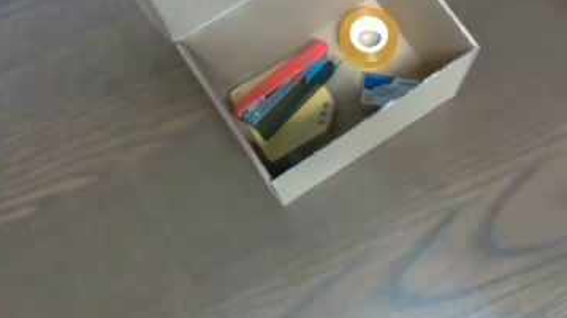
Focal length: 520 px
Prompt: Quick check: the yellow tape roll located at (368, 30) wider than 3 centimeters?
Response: yep

